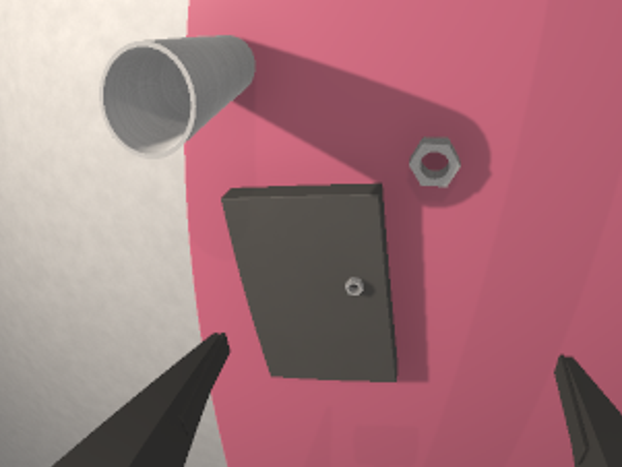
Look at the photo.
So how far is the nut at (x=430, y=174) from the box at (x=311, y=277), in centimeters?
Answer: ~13.0 cm
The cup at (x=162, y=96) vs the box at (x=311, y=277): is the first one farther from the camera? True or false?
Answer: false
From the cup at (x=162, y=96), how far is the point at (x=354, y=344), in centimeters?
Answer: ~26.0 cm
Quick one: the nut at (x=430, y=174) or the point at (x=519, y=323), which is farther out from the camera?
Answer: the point at (x=519, y=323)
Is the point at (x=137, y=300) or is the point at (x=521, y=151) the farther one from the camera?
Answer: the point at (x=137, y=300)
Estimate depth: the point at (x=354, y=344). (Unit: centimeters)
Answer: ~41.2 cm
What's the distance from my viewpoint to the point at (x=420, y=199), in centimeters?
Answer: ~35.3 cm
